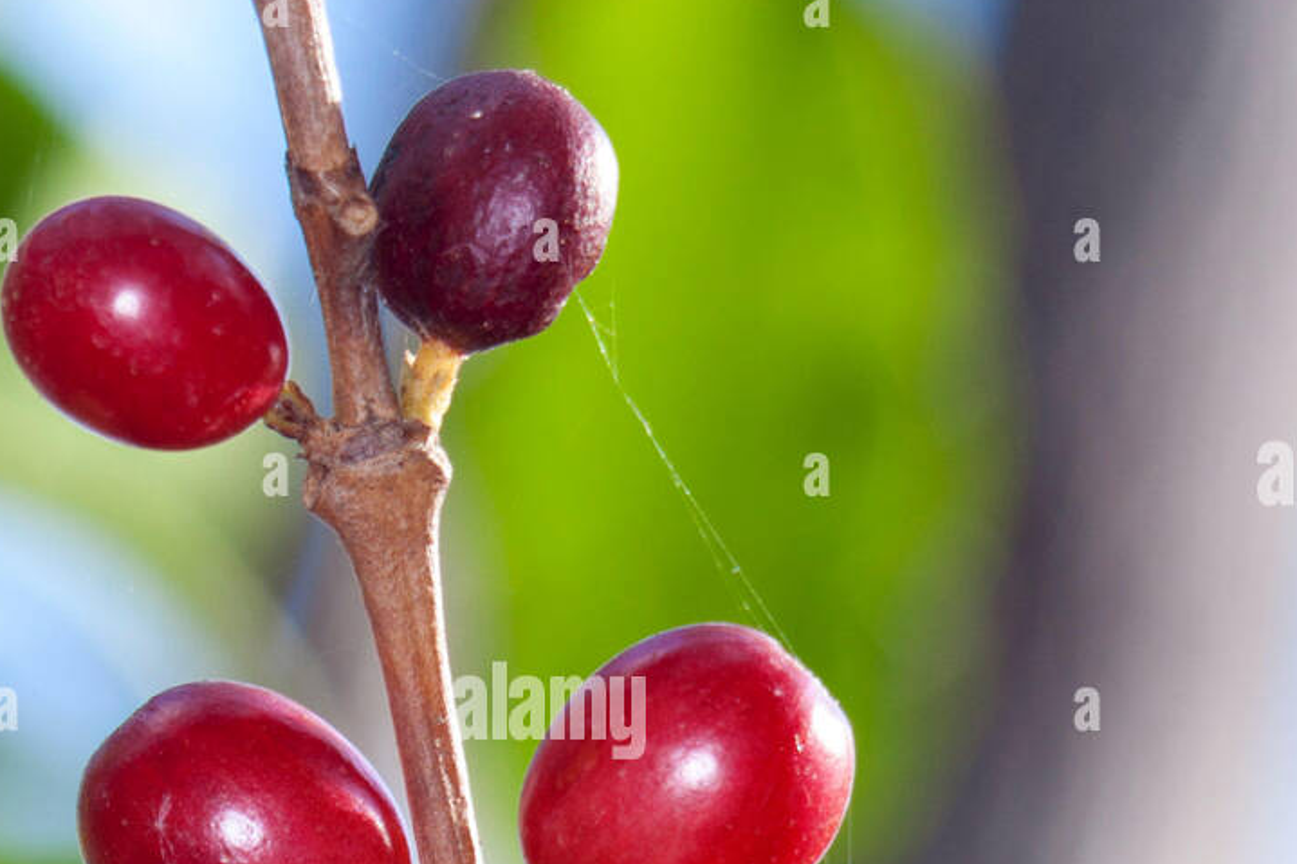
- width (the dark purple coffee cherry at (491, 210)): 1.2 centimeters.
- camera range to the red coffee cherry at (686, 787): 15.4 centimeters.
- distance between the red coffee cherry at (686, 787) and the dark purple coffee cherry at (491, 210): 2.7 centimeters.
